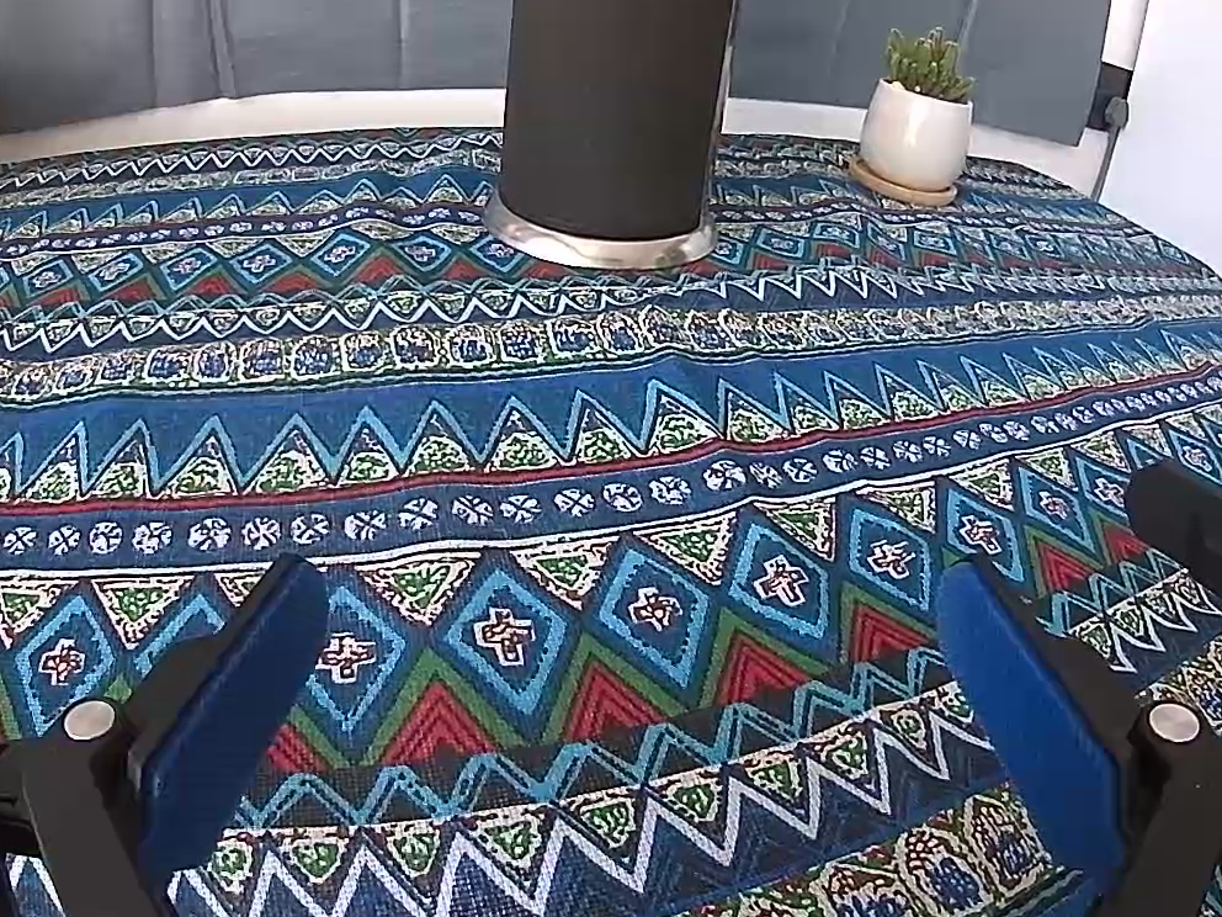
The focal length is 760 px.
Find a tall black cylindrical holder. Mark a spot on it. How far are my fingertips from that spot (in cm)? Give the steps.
Where the fingertips would meet: pixel (626, 546), depth ~ 13.1 cm
Tall black cylindrical holder: pixel (620, 70), depth ~ 30.2 cm
Forward = object depth - fingertip depth = 30.2 - 13.1 = 17.1 cm
Right of the fingertips ~ -0.3 cm
Down from the fingertips ~ -15.1 cm
Total distance = sqrt(forward**2 + right**2 + down**2) = sqrt(17.1**2 + (-0.3)**2 + (-15.1)**2) = 22.8 cm
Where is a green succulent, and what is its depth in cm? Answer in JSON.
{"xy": [922, 126], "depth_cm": 47.6}
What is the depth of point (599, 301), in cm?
31.2
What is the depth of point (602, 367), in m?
0.27
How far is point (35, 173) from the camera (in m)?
0.38
